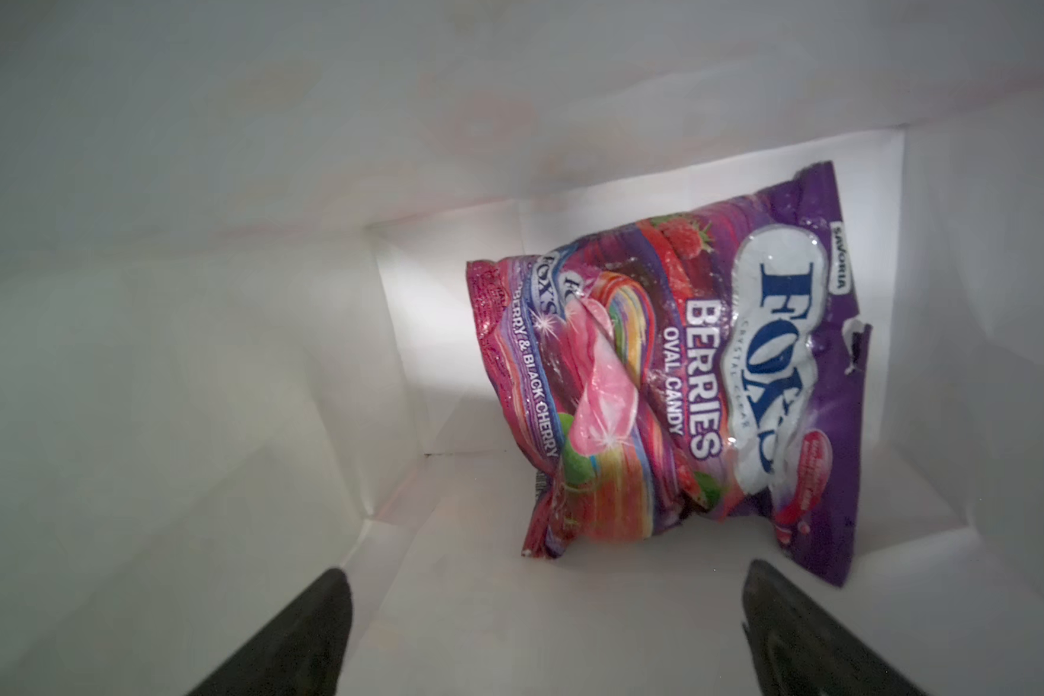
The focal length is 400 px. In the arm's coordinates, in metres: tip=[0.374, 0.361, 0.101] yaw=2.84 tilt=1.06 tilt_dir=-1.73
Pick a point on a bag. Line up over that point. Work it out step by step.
Bag: at (674, 341)
Spot straight below the gripper: (589, 609)
Gap right in the picture ~ 0.049 m
Gap up in the picture ~ 0.089 m
Picture right, in the arm's axes = (cos(yaw), sin(yaw)) = (cos(2.84), sin(2.84)) = (-0.955, 0.297)
Picture up, in the arm's axes = (-sin(yaw), cos(yaw)) = (-0.297, -0.955)
Move = gap right * picture right + gap up * picture up = 0.049 * (-0.955, 0.297) + 0.089 * (-0.297, -0.955) = (-0.073, -0.070) m
Target = tip + move = (0.374, 0.361) + (-0.073, -0.070) = (0.301, 0.291) m
Distance to move = sqrt((-0.073)**2 + (-0.070)**2) = 0.101 m
Lined up to begin with (within 0.02 m)? 0.101 >= 0.02, so no
